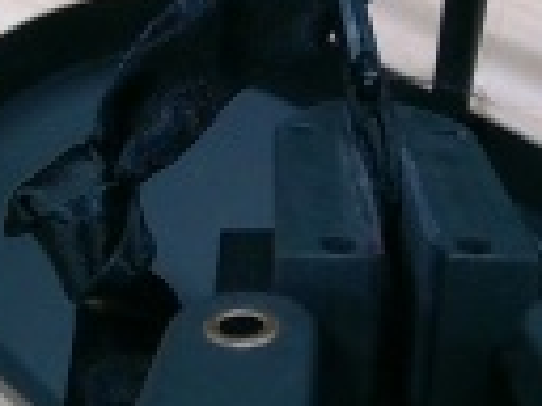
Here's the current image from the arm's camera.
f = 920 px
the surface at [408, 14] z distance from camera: 36.8 centimetres
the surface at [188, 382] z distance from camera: 6.8 centimetres
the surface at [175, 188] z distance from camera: 31.3 centimetres
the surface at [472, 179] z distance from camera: 9.3 centimetres
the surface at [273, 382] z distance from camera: 6.9 centimetres
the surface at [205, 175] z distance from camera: 31.6 centimetres
